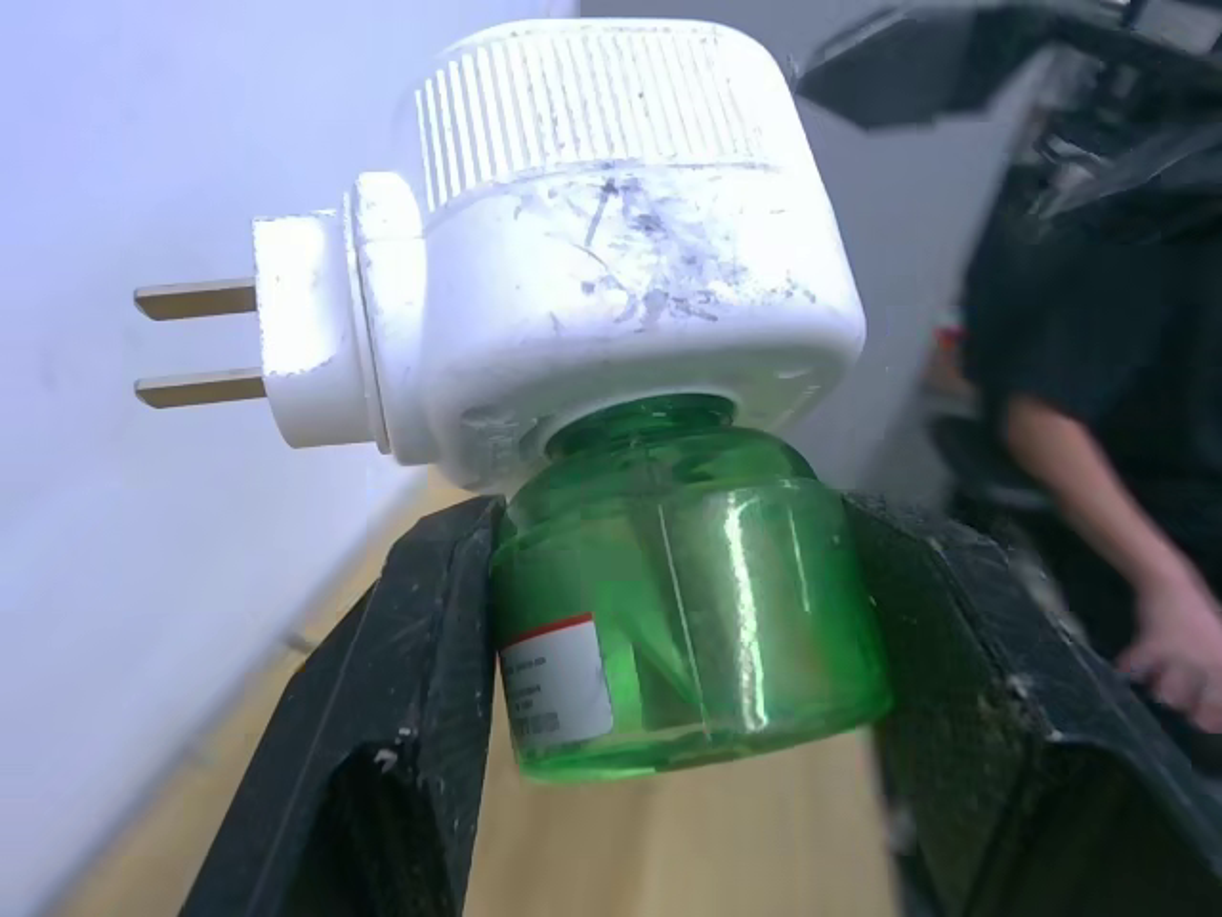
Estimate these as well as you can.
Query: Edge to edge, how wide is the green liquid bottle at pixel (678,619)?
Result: 4.0 centimeters
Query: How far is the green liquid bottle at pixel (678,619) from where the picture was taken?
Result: 7.4 centimeters
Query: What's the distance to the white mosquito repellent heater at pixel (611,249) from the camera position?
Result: 7.8 centimeters
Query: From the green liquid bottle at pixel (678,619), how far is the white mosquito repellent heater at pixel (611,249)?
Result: 3.9 centimeters
